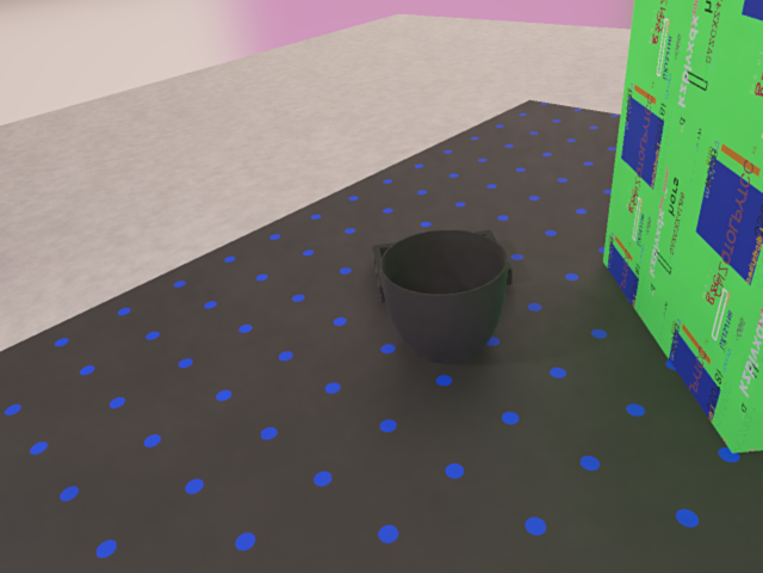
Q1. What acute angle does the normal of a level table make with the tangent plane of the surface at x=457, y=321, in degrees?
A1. 4

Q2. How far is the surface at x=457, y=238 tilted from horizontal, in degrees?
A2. 89

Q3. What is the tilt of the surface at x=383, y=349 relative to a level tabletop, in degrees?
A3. 0

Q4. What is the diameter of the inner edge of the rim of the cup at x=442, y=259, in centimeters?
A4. 7

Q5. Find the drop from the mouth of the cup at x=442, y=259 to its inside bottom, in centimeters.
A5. 5

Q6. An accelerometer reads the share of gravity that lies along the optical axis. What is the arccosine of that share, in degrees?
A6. 57

